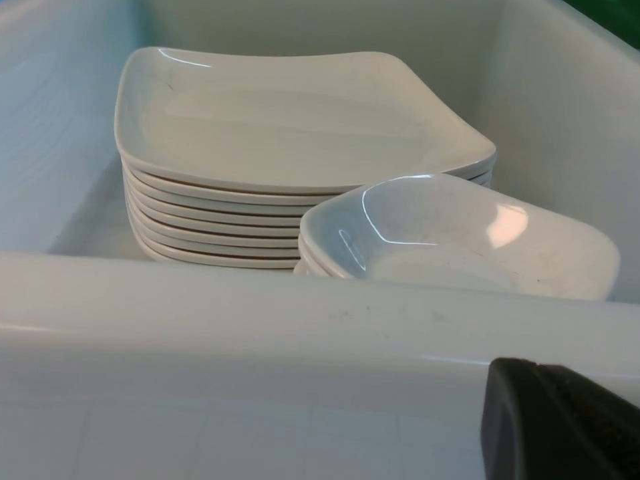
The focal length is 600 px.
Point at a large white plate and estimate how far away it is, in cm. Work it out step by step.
Location: (320, 124)
Edge pixels: (115, 118), (469, 125)
Span in the image = √((469 - 115)² + (125 - 118)²) = 354 px
Actual span ≈ 24.1 cm
Depth = focal length × actual span / span in the image = 600 × 24.1 / 354 = 40.8 cm
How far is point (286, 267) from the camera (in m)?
0.36
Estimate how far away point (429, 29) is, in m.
0.58
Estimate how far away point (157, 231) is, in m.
0.36
